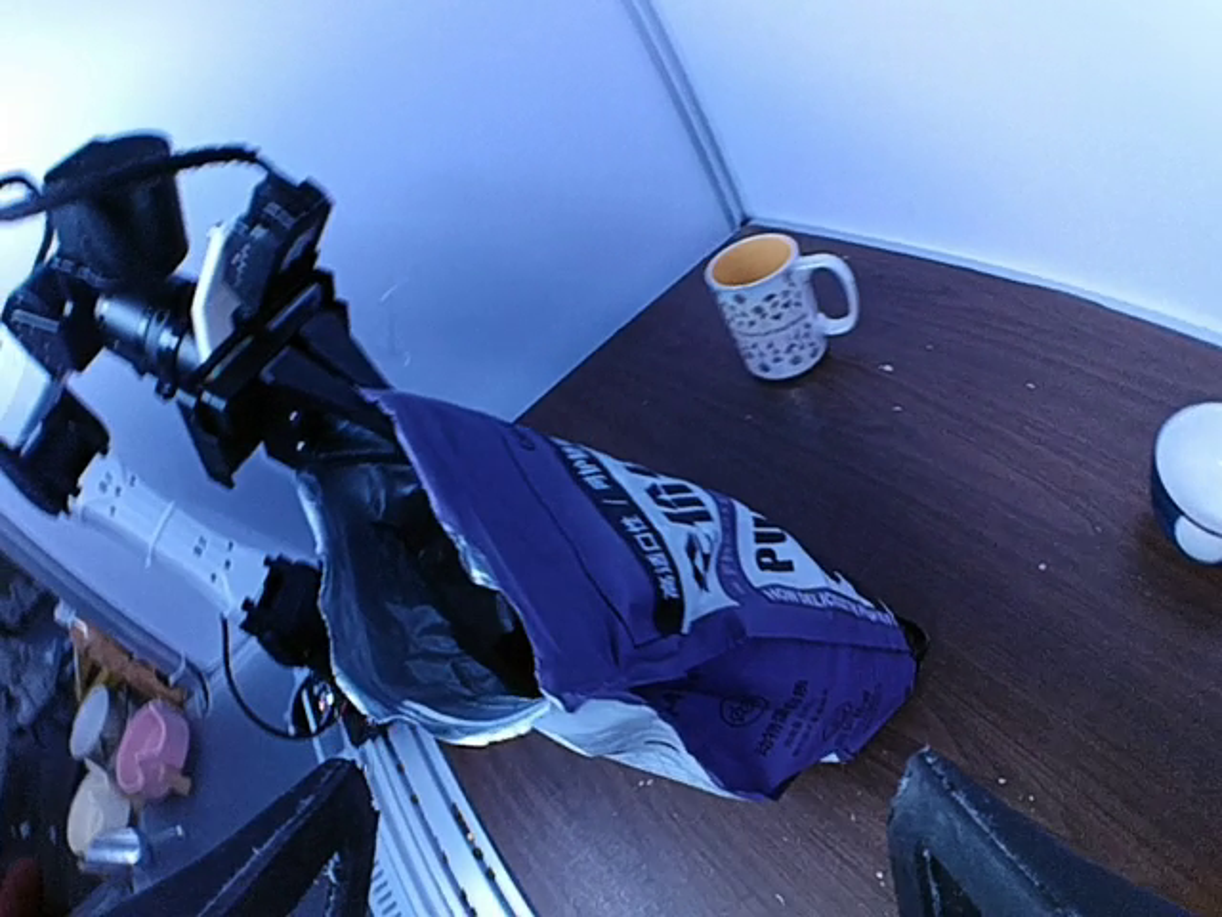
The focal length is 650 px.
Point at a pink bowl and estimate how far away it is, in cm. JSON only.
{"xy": [149, 755], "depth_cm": 56.7}
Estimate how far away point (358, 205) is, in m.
0.65
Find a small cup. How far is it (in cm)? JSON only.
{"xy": [1186, 478], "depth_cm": 30.9}
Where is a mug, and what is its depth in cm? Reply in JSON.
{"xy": [783, 316], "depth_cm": 56.7}
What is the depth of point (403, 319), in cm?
72.8
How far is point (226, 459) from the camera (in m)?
0.25
